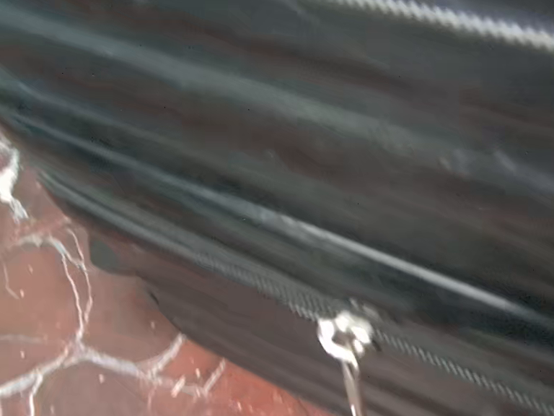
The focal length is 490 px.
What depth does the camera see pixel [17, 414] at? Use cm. 27.4 centimeters
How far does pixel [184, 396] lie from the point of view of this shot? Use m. 0.253 meters
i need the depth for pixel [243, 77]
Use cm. 9.9 centimeters
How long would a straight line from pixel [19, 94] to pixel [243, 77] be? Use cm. 8.7 centimeters
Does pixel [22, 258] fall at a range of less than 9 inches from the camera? No
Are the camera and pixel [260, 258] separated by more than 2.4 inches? Yes
